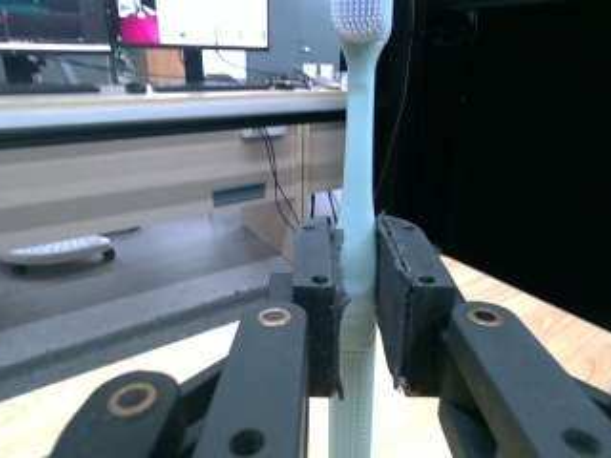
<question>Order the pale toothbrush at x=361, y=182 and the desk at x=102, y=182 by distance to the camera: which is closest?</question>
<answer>pale toothbrush</answer>
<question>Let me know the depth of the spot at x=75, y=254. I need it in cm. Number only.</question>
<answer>169</answer>
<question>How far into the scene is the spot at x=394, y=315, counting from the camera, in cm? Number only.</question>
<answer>9</answer>
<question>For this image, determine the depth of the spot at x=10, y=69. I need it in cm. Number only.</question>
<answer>142</answer>
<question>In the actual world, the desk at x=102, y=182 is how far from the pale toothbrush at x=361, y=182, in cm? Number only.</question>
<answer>133</answer>
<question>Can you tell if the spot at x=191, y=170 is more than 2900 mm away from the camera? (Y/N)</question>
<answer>N.</answer>
